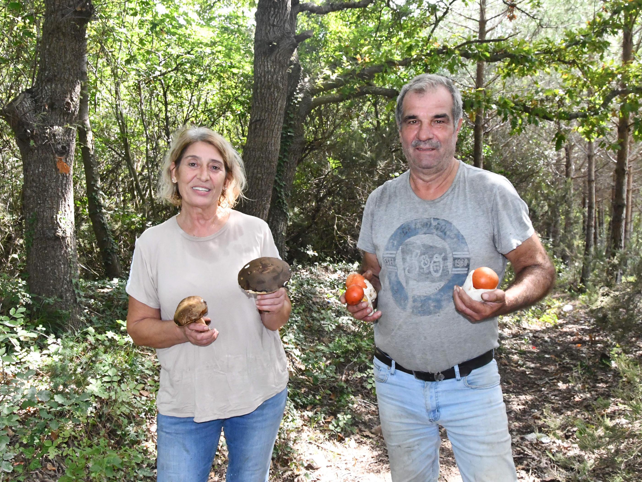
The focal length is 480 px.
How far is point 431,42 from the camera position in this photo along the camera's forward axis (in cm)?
919

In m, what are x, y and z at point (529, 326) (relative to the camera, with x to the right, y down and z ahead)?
(4.27, 1.74, 9.84)

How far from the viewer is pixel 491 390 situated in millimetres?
2434

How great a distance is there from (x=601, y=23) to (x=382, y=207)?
8.20m

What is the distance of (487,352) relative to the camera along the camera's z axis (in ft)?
8.26

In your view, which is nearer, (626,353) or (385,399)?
(385,399)

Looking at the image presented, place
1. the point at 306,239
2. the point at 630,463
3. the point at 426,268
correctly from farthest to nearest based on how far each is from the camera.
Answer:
the point at 306,239, the point at 630,463, the point at 426,268

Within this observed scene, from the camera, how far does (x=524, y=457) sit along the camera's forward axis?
14.9 ft

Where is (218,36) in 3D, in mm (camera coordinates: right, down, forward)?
(-3177, -6355, 15011)

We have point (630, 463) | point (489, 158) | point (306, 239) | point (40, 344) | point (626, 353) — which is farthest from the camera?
point (489, 158)

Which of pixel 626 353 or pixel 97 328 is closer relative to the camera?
pixel 97 328

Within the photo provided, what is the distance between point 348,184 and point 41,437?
9.52m

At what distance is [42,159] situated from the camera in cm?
535

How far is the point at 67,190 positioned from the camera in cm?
556

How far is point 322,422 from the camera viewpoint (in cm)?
508

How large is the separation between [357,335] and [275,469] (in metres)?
3.19

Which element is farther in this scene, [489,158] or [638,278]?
[489,158]

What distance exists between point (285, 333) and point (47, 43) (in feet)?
14.4

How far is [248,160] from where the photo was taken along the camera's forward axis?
6.83m

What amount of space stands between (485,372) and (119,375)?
11.3ft

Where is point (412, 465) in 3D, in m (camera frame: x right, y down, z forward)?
(0.50, 1.21, 2.60)

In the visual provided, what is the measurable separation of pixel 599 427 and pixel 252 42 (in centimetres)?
1650

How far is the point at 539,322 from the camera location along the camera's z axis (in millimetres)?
10220
